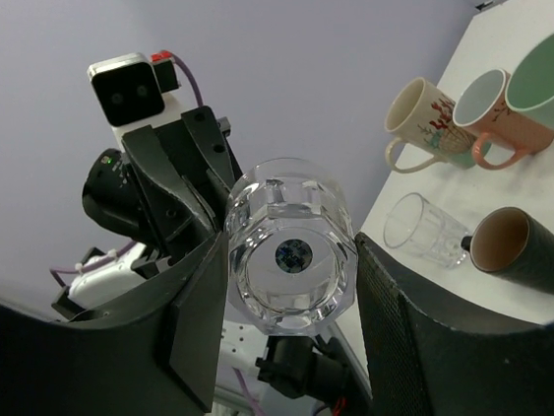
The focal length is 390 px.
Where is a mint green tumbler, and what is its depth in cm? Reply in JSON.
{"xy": [536, 93], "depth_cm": 37.9}
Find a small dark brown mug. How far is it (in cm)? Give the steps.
Pixel: (510, 247)
Edge pixels: (506, 279), (546, 229)
Span in pixels = sqrt((546 - 506)**2 + (279 - 229)**2) = 64 px
True span ~ 5.7 cm
Distance from the camera = focal length * true span / span in pixels = 390 * 5.7 / 64 = 34.7 cm
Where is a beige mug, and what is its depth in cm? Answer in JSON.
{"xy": [418, 117], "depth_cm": 54.0}
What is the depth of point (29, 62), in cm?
73.5
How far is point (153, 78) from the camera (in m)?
0.261
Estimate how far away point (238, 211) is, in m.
0.148
